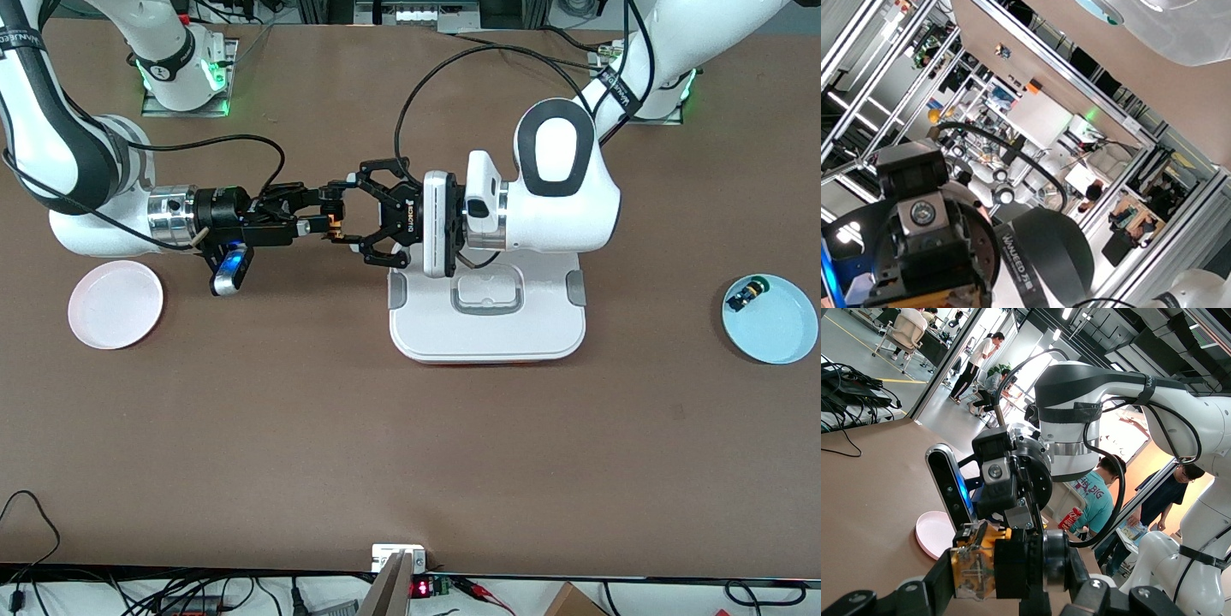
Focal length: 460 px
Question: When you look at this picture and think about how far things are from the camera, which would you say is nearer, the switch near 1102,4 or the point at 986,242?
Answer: The point at 986,242.

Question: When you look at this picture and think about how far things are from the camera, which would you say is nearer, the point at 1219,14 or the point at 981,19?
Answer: The point at 1219,14.

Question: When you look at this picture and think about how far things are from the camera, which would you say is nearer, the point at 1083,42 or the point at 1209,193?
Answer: The point at 1083,42.

